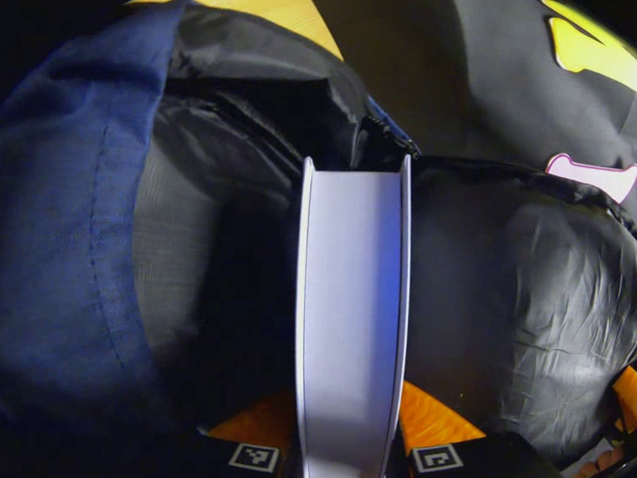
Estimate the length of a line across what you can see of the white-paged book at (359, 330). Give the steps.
Real size ≈ 3.8 cm
Edge pixels: (296, 329), (407, 331)
Size in the image = √((407 - 296)² + (331 - 329)²) = 111 px
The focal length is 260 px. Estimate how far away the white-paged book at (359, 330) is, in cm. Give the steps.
Depth = focal length · real size / size in the image = 260 · 3.8 / 111 = 8.9 cm
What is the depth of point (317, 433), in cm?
8.5
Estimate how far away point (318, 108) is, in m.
0.111
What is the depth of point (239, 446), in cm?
6.2
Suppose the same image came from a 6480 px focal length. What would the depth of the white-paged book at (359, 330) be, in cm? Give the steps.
Depth = focal length · real size / size in the image = 6480 · 3.8 / 111 = 221.8 cm
